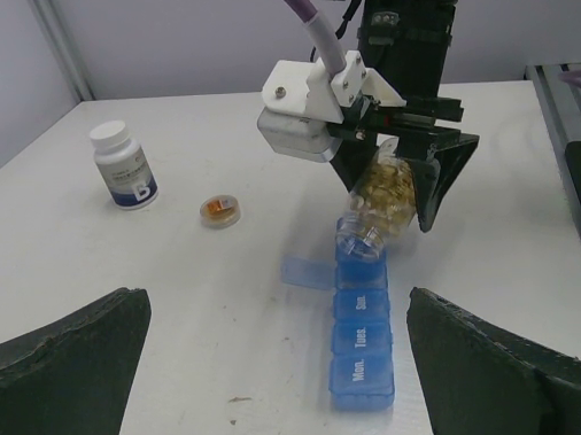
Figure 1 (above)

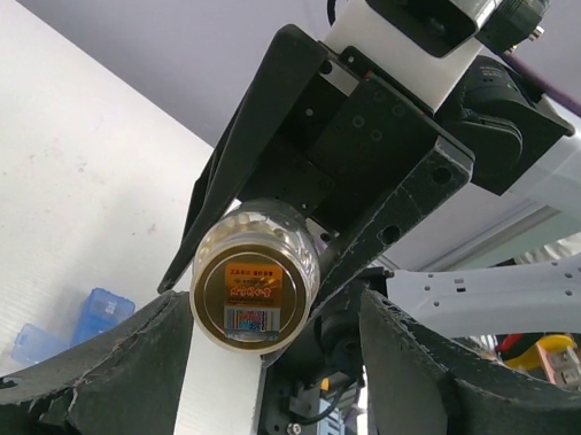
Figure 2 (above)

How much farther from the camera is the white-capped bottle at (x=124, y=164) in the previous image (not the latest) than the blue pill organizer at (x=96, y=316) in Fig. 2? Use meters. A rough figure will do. 0.10 m
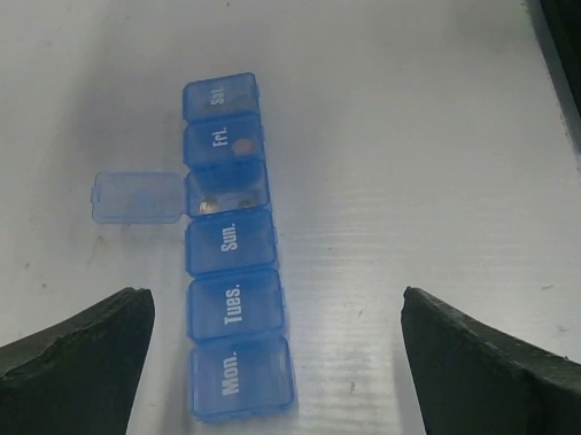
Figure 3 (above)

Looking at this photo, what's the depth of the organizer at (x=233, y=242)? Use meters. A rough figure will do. around 0.19 m
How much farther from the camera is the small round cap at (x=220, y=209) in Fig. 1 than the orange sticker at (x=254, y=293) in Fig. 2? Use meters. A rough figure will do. 0.30 m
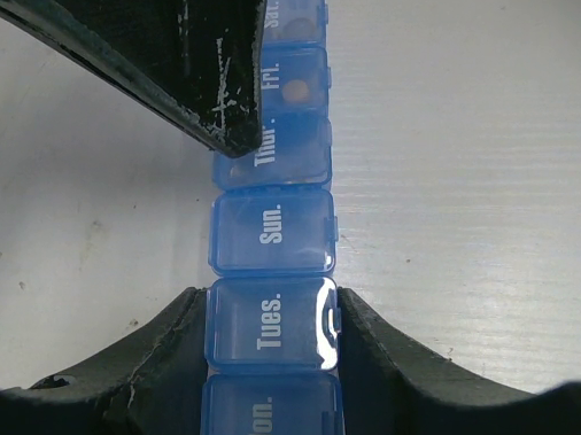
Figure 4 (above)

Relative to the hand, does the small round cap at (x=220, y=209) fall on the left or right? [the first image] left
